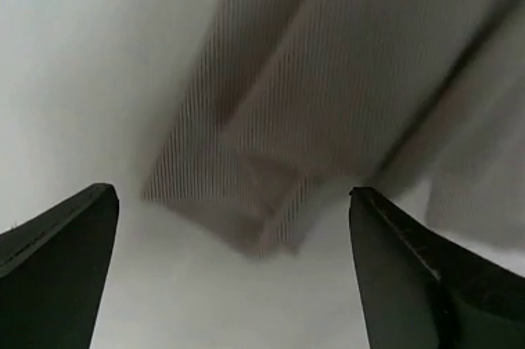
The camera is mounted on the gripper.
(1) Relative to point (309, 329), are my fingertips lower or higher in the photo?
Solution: Higher
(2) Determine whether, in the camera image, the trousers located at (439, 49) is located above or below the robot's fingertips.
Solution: Above
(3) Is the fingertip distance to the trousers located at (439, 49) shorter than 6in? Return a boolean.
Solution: True
